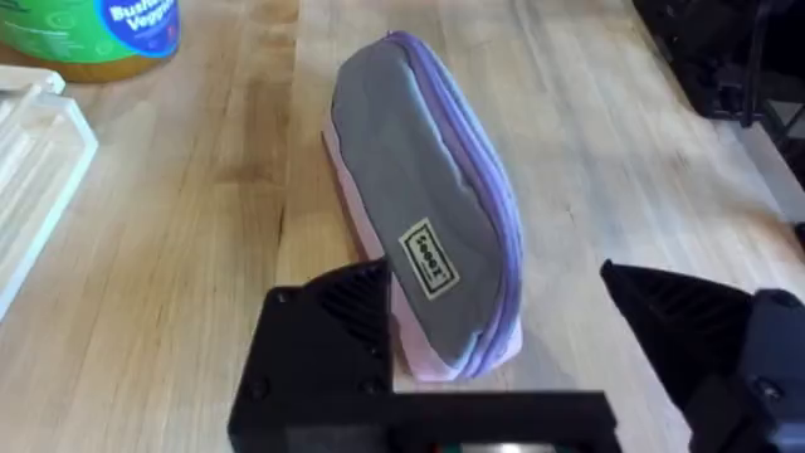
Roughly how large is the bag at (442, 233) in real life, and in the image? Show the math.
True size ~ 17.5 cm
Endpoints: (369, 46), (495, 367)
Size in the image = sqrt((495 - 369)**2 + (367 - 46)**2) = 345 px
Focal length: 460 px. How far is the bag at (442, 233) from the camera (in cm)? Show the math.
Depth = focal length * true size / size in the image = 460 * 17.5 / 345 = 23.3 cm
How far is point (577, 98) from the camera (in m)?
0.421
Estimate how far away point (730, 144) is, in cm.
42.3
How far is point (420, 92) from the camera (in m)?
0.230
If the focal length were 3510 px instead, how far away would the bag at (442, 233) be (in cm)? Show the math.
Depth = focal length * true size / size in the image = 3510 * 17.5 / 345 = 178.0 cm
